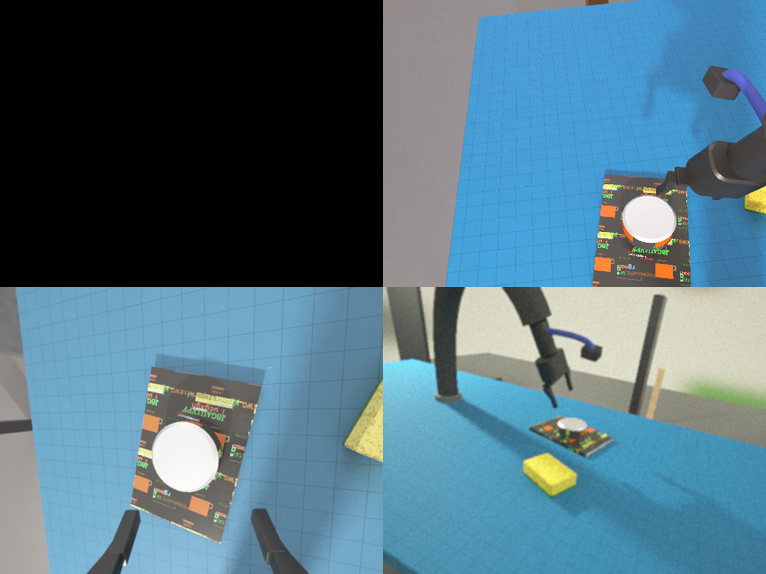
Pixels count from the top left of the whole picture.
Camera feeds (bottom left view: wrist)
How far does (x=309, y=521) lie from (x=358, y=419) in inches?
5.03

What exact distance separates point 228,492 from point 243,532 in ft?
0.20

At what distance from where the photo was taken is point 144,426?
27.4 cm

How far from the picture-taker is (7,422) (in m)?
1.19

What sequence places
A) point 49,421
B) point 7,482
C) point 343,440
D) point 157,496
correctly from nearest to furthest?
point 343,440, point 157,496, point 49,421, point 7,482

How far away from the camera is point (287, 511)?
234 millimetres

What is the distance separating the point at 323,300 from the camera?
19.7cm

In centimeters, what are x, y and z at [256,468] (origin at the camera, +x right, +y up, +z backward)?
(8.3, -4.7, -24.0)

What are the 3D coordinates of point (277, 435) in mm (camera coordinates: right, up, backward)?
(103, -6, -228)

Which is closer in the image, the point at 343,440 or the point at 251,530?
the point at 343,440

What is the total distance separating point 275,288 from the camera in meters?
0.21

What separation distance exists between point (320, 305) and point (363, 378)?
0.09 metres

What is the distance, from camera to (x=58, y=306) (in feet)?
1.03

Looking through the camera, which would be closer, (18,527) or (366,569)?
(366,569)

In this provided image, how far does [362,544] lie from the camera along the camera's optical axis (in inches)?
8.36

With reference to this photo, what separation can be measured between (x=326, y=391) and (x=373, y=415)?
48 millimetres

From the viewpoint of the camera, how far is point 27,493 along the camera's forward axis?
5.426ft
